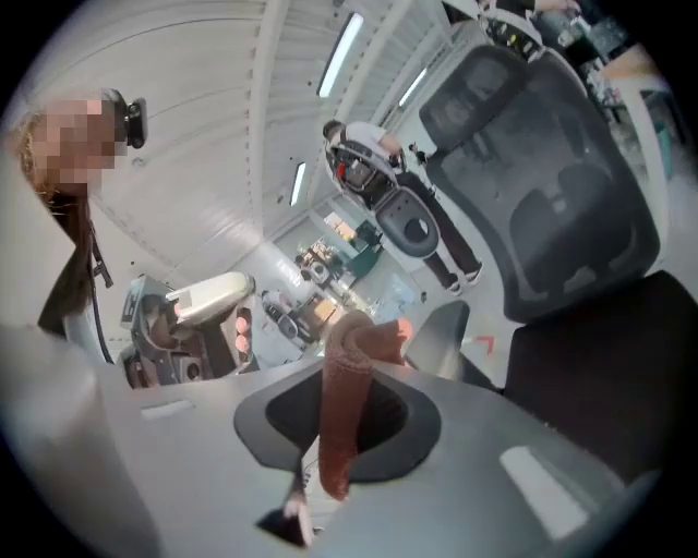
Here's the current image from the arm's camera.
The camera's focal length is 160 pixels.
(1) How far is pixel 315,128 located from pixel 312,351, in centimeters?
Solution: 478.0 centimeters
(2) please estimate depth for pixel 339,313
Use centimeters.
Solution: 419.3 centimeters
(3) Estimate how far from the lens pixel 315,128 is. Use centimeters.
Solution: 256.3 centimeters
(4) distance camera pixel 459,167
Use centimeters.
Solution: 38.3 centimeters
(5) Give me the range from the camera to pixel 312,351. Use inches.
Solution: 142.3 inches
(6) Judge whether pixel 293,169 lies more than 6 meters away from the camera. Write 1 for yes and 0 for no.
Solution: 0
